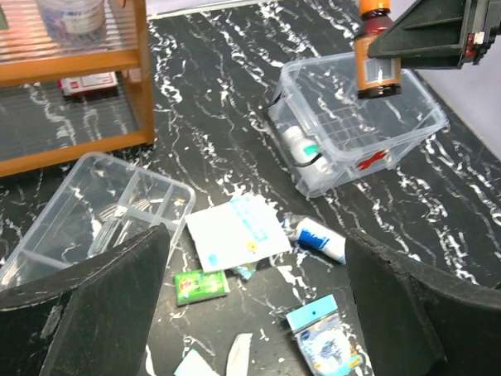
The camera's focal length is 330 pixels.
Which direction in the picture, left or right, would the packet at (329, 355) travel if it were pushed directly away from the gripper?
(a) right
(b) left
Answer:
(a)
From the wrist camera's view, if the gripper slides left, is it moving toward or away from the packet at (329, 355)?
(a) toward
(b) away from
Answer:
(b)
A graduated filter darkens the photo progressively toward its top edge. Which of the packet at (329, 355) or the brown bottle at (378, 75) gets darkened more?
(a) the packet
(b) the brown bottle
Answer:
(b)
